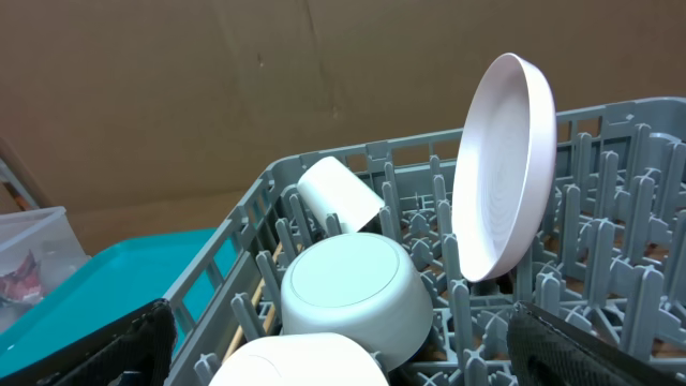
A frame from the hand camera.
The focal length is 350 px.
distance camera to the plate	29.5 cm.
the cup width (real)	6.3 cm.
viewer distance to the pale bowl	22.2 cm.
the cup max extent	8.9 cm.
the cup depth (from camera)	37.1 cm.
dist the cup at (338, 193) to the pale bowl at (354, 295)	16.2 cm.
